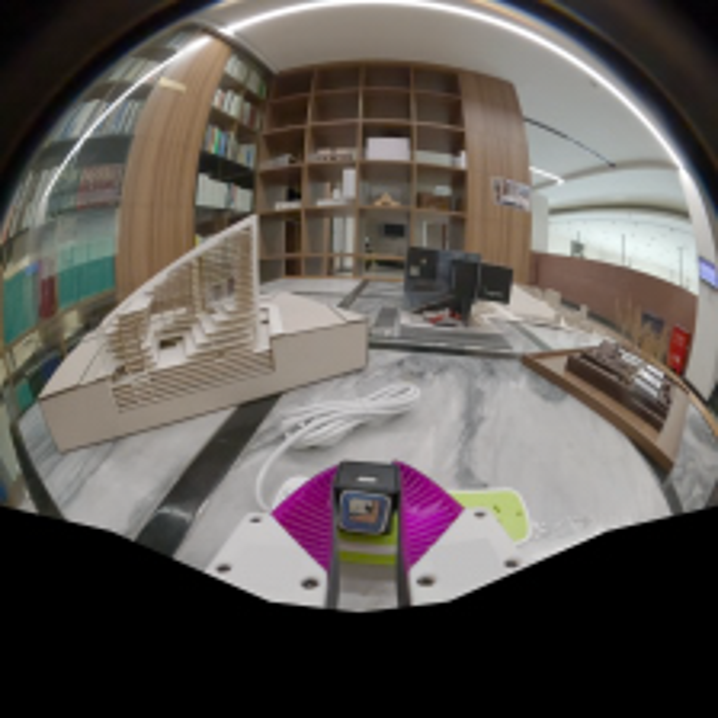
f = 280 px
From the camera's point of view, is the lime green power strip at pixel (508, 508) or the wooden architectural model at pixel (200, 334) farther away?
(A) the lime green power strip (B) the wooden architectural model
B
